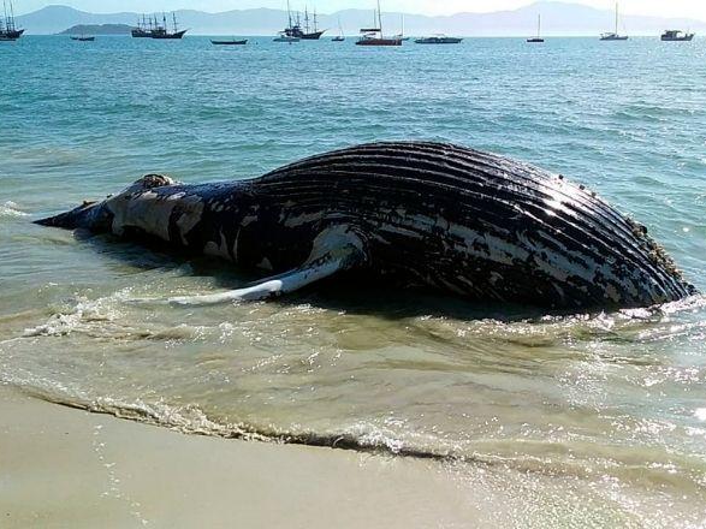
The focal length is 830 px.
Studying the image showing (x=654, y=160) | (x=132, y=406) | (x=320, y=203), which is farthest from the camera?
(x=654, y=160)

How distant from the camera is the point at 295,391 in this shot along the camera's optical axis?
5.12m

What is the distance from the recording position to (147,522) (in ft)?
11.2

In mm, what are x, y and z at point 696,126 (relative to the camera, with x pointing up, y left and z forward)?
(3727, -9309, 22484)

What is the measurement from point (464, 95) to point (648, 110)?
1055 cm

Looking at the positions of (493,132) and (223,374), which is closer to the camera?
(223,374)

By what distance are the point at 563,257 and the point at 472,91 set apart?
1331 inches

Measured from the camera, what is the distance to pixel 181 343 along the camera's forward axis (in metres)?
5.97

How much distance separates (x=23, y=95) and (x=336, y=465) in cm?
3720

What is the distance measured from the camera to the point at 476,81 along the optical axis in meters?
49.9

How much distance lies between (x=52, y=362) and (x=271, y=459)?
2137mm

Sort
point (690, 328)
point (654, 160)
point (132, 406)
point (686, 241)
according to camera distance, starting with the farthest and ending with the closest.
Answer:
point (654, 160), point (686, 241), point (690, 328), point (132, 406)

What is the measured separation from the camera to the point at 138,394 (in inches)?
197

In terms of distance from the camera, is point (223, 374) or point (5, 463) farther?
point (223, 374)

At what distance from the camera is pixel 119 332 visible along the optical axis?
20.3ft

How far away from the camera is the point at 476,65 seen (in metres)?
77.9

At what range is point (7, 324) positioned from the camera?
6502 millimetres

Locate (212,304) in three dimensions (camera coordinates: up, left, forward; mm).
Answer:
(-330, 1154, 6834)

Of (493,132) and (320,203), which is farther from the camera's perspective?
(493,132)

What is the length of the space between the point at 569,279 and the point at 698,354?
1249 millimetres

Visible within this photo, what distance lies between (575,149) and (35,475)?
52.8 ft

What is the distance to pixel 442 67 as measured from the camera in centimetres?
7202

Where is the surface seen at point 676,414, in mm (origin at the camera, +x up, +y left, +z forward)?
(-868, -1876, 4819)
